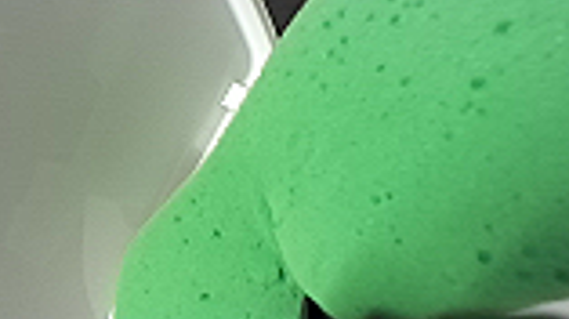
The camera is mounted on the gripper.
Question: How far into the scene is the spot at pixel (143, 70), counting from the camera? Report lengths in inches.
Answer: Roughly 7 inches.

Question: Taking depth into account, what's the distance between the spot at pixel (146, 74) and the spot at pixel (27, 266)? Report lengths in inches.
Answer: Roughly 6 inches.

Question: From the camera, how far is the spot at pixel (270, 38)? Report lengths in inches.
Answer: Roughly 8 inches.

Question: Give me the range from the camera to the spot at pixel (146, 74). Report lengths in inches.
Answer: Roughly 7 inches.

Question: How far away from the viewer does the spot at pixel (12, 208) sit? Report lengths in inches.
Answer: Roughly 7 inches.

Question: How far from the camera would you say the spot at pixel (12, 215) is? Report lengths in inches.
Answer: Roughly 7 inches.

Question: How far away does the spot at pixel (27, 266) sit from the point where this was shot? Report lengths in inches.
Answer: Roughly 7 inches.

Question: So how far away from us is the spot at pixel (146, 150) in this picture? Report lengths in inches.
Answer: Roughly 8 inches.

